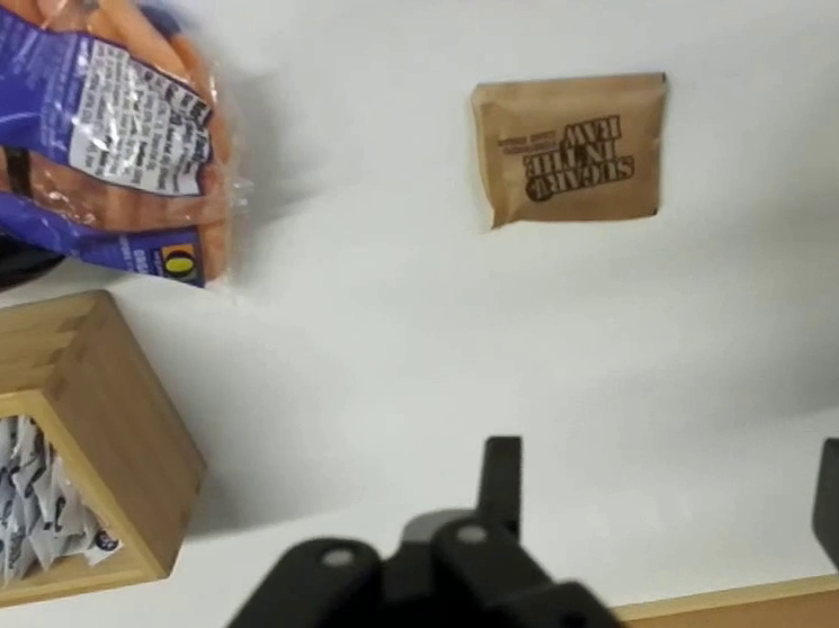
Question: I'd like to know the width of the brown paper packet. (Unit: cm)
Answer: It's about 6.4 centimetres across.

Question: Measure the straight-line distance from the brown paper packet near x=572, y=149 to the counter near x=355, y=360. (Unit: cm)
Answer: About 12.4 centimetres, straight-line.

